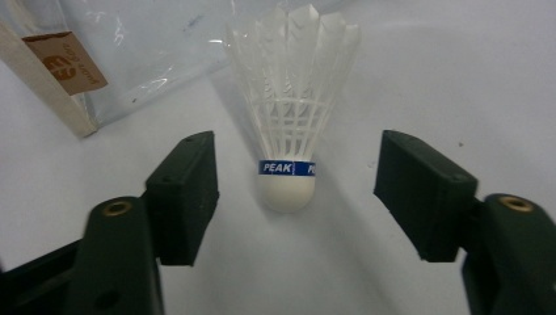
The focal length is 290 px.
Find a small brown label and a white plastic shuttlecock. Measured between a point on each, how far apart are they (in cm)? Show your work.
Small brown label: pixel (58, 49), depth ≈ 11.6 cm
White plastic shuttlecock: pixel (290, 53), depth ≈ 9.5 cm
Offset in the image plane ≈ 9.4 cm
Depth offset = 11.6 - 9.5 = 2.1 cm
Distance = sqrt(offset in the image plane^2 + depth offset^2) = sqrt(9.4^2 + 2.1^2) = 9.6 cm
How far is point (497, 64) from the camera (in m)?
0.16
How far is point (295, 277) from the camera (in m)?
0.13
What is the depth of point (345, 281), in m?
0.13
